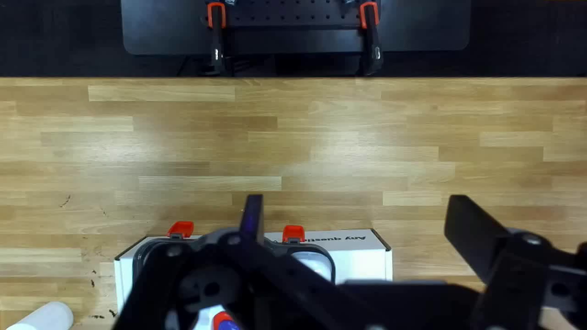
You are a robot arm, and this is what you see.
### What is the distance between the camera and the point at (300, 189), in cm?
Approximately 61.9 centimetres.

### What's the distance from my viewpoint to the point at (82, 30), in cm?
The point at (82, 30) sits about 142.9 centimetres away.

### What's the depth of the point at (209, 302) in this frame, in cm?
11.6 centimetres, roughly.

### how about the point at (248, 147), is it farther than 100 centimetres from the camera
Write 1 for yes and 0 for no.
0

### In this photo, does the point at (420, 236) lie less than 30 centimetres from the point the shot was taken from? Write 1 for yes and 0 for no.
0

